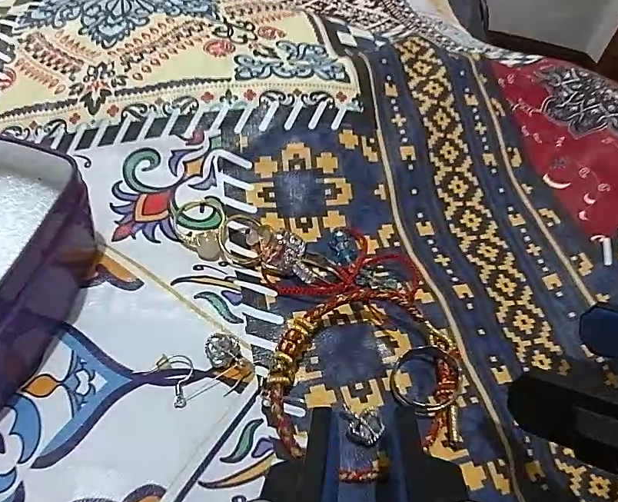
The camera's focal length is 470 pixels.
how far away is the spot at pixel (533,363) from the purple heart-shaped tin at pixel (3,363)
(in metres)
about 0.175 metres
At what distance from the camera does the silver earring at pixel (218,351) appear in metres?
about 0.137 metres
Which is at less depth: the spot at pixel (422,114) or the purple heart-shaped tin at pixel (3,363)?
the purple heart-shaped tin at pixel (3,363)
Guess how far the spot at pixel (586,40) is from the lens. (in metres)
about 1.772 metres
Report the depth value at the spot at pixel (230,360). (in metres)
about 0.136 metres
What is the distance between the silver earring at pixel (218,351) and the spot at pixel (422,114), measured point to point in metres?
about 0.144 metres
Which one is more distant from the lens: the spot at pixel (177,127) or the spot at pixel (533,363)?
the spot at pixel (177,127)
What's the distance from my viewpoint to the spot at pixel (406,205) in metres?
about 0.196 metres
